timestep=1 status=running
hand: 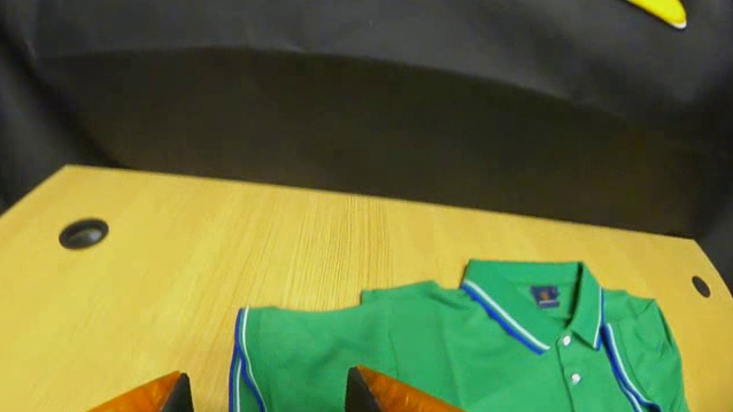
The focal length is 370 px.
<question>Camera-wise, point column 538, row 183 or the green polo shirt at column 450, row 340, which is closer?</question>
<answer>green polo shirt at column 450, row 340</answer>
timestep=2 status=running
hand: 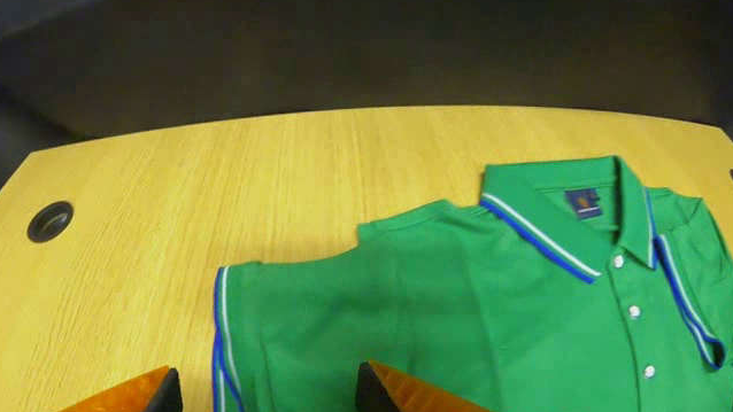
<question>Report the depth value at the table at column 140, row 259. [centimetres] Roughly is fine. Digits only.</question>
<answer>21</answer>
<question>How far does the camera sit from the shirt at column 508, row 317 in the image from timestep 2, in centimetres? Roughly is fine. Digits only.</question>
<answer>18</answer>
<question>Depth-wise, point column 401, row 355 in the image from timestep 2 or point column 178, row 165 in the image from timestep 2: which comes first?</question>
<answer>point column 401, row 355 in the image from timestep 2</answer>
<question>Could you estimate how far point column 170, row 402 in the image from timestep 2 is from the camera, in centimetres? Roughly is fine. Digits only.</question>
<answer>11</answer>
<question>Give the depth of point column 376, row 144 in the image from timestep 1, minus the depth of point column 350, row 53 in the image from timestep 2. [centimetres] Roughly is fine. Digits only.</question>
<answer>9</answer>
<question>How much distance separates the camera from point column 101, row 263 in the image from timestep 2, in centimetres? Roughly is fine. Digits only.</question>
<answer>20</answer>
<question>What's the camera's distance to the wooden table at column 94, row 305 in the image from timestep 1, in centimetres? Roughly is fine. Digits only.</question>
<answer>21</answer>
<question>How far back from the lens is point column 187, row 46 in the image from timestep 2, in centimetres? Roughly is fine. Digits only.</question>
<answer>27</answer>
